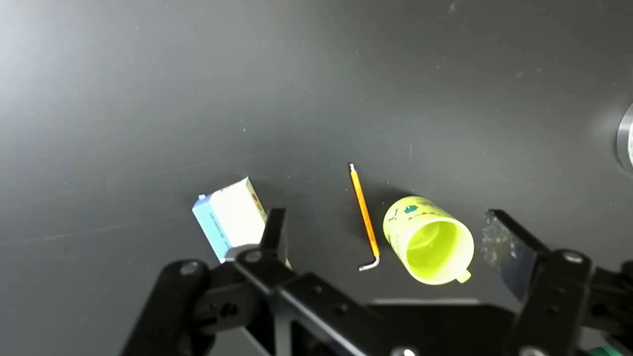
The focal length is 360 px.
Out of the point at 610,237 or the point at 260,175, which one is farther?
the point at 610,237

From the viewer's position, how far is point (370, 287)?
54.2 centimetres

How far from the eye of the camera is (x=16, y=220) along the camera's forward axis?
47.1 centimetres

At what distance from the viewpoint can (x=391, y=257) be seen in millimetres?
534

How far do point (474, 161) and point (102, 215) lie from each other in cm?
51.1

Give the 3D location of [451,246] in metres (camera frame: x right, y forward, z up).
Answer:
(0.171, 0.467, -0.086)

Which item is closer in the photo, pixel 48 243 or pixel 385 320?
pixel 385 320

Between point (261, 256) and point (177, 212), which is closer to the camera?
point (261, 256)

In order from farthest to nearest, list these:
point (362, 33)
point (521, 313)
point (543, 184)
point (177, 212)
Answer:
1. point (543, 184)
2. point (177, 212)
3. point (362, 33)
4. point (521, 313)

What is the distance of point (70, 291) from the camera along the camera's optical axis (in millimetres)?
502

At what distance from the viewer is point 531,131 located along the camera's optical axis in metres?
0.508

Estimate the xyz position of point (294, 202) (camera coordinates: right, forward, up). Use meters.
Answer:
(-0.032, 0.500, -0.032)

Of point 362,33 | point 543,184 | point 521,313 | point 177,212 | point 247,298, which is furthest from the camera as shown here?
point 543,184

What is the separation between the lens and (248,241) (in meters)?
0.461

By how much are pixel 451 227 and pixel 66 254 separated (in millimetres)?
513

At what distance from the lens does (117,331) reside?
1.716 ft

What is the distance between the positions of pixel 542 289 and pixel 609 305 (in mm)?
40

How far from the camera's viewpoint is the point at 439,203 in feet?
1.708

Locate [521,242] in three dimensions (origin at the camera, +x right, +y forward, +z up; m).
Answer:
(0.072, 0.129, -0.022)

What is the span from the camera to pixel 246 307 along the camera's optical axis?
0.116 meters

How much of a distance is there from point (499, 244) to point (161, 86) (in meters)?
0.427

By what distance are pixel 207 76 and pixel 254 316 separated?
1.290 feet

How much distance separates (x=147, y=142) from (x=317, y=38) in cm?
25.2
